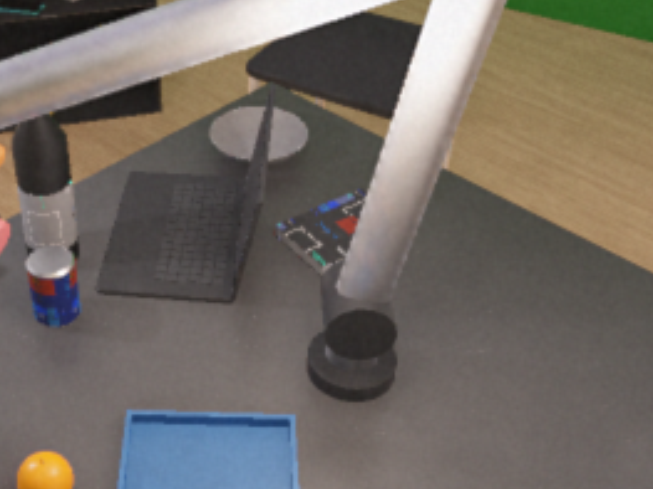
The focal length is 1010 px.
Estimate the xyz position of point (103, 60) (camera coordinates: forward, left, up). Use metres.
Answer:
(1.086, 0.242, 0.202)

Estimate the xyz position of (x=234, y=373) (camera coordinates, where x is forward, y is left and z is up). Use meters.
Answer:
(1.490, 0.134, -0.189)

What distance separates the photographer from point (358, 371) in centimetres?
146.1

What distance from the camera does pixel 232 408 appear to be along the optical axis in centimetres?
143.9

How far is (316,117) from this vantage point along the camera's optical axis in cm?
203.2

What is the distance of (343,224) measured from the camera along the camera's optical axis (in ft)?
5.701

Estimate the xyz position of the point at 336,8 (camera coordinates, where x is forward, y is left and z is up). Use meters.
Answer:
(1.088, -0.010, 0.250)

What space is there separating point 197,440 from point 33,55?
57.8cm

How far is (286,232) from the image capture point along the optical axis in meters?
1.712

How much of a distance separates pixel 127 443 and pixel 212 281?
35.3 cm

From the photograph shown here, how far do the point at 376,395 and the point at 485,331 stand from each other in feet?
0.748

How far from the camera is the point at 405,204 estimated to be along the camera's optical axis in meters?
1.276

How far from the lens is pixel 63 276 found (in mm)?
1472

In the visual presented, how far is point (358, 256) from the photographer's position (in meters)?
1.345

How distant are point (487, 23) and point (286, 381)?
0.607 metres

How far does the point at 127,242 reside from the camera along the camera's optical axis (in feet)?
5.520
